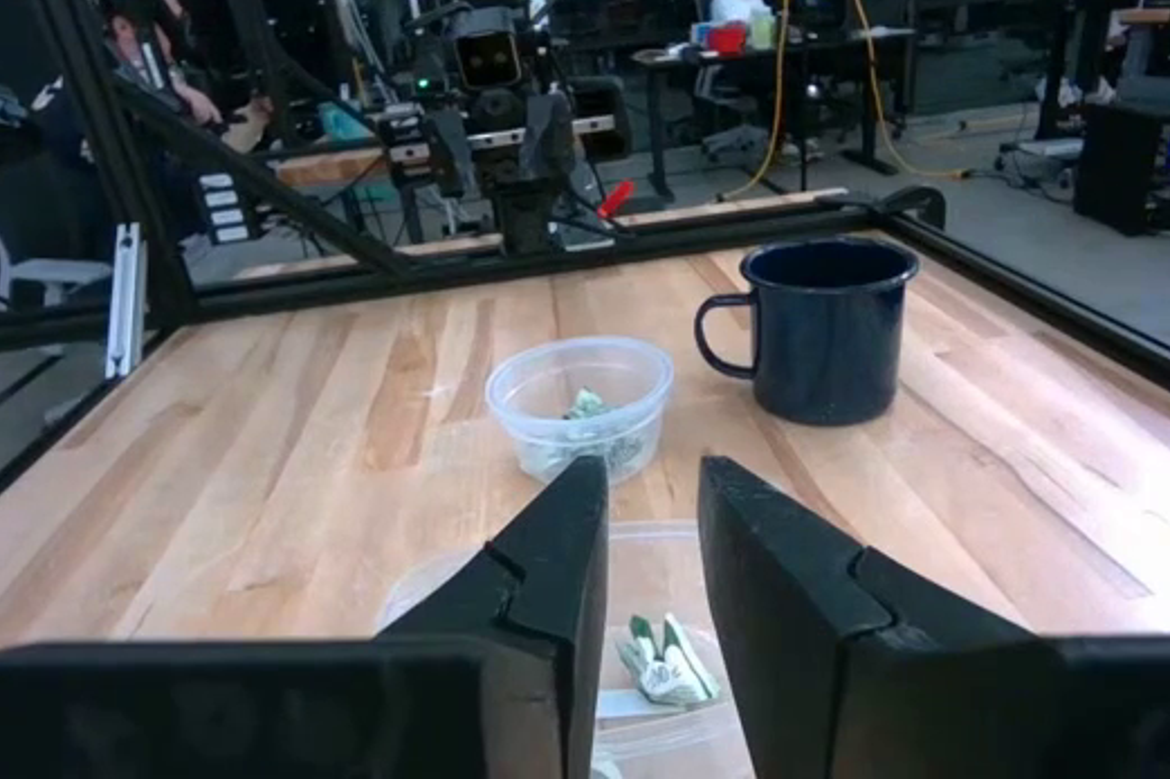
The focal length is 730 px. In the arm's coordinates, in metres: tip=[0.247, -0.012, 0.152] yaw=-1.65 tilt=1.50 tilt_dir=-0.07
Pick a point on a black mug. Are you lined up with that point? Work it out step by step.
Black mug: pixel (823, 299)
Spot straight below the gripper: below the picture
Error right in the picture ≈ 0.101 m
Error up in the picture ≈ 0.287 m
Picture right, in the arm's axes = (cos(yaw), sin(yaw)) = (cos(-1.65), sin(-1.65)) = (-0.079, -0.997)
Picture up, in the arm's axes = (-sin(yaw), cos(yaw)) = (0.997, -0.079)
Move = error right × picture right + error up × picture up = 0.101 × (-0.079, -0.997) + 0.287 × (0.997, -0.079) = (0.278, -0.123) m
Goal = tip + move = (0.247, -0.012) + (0.278, -0.123) = (0.525, -0.135) m
Distance to move = √(0.278² + (-0.123)²) = 0.304 m
Lined up (within 0.02 m)? 0.304 ≥ 0.02, so no
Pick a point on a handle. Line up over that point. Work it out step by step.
Handle: pixel (728, 299)
Spot straight below the gripper: below the picture
Error right in the picture ≈ 0.057 m
Error up in the picture ≈ 0.342 m
Picture right, in the arm's axes = (cos(yaw), sin(yaw)) = (cos(-1.65), sin(-1.65)) = (-0.079, -0.997)
Picture up, in the arm's axes = (-sin(yaw), cos(yaw)) = (0.997, -0.079)
Move = error right × picture right + error up × picture up = 0.057 × (-0.079, -0.997) + 0.342 × (0.997, -0.079) = (0.336, -0.084) m
Goal = tip + move = (0.247, -0.012) + (0.336, -0.084) = (0.583, -0.096) m
Distance to move = √(0.336² + (-0.084)²) = 0.346 m
Lined up already (within 0.02 m)? 0.346 ≥ 0.02, so no
